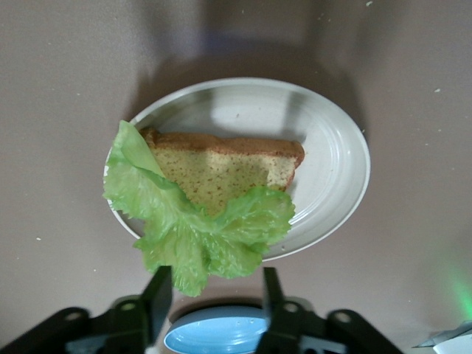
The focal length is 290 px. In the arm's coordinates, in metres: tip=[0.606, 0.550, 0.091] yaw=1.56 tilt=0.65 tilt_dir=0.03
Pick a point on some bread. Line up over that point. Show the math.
Bread: pixel (221, 167)
Where the gripper would land: (219, 197)
Error right in the image ≈ 0.003 m
Error up in the image ≈ 0.026 m
Image right, in the arm's axes = (cos(yaw), sin(yaw)) = (cos(1.56), sin(1.56)) = (0.011, 1.000)
Image up, in the arm's axes = (-sin(yaw), cos(yaw)) = (-1.000, 0.011)
Move = error right * image right + error up * image up = 0.003 * (0.011, 1.000) + 0.026 * (-1.000, 0.011) = (-0.026, 0.003) m
Target = tip + move = (0.606, 0.550) + (-0.026, 0.003) = (0.580, 0.553) m
Distance to move = sqrt((-0.026)^2 + 0.003^2) = 0.026 m
Lined up already (within 0.02 m)? 0.026 >= 0.02, so no
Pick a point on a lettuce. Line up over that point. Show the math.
Lettuce: pixel (200, 235)
Where the gripper would land: (219, 197)
Error right in the image ≈ -0.016 m
Error up in the image ≈ -0.022 m
Image right, in the arm's axes = (cos(yaw), sin(yaw)) = (cos(1.56), sin(1.56)) = (0.011, 1.000)
Image up, in the arm's axes = (-sin(yaw), cos(yaw)) = (-1.000, 0.011)
Move = error right * image right + error up * image up = -0.016 * (0.011, 1.000) + (-0.022) * (-1.000, 0.011) = (0.022, -0.016) m
Target = tip + move = (0.606, 0.550) + (0.022, -0.016) = (0.628, 0.534) m
Distance to move = sqrt(0.022^2 + (-0.016)^2) = 0.027 m
Lined up already (within 0.02 m)? 0.027 >= 0.02, so no
